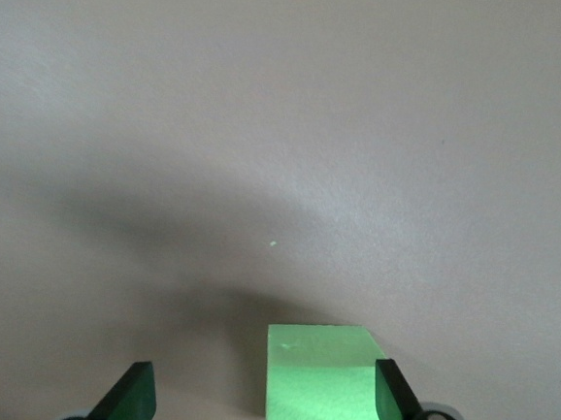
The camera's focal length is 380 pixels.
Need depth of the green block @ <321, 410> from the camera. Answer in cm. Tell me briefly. 17.5 centimetres or so.
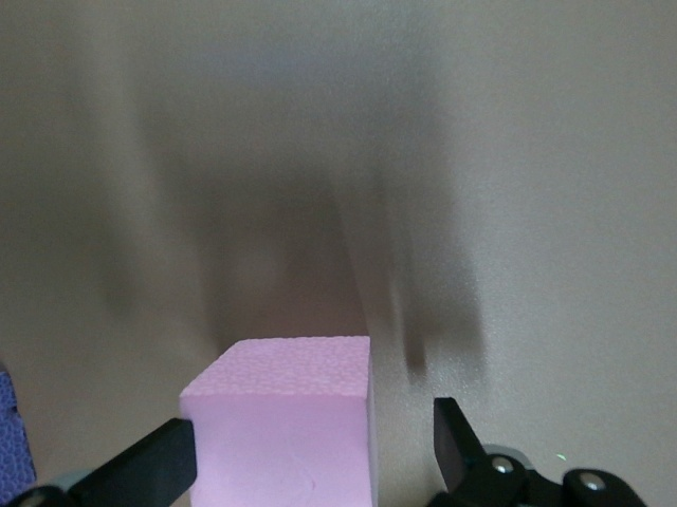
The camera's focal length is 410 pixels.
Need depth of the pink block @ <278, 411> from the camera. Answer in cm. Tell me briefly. 12.0 centimetres or so.
